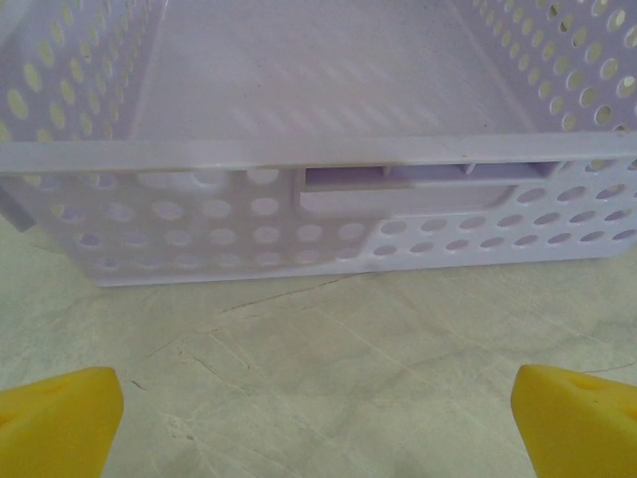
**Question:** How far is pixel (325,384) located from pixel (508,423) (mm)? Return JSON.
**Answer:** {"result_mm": 66}

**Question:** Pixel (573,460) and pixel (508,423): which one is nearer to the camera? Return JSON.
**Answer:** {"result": "pixel (573,460)"}

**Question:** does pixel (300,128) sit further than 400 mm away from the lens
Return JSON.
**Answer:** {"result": false}

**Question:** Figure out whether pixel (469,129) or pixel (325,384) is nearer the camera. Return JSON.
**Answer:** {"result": "pixel (325,384)"}

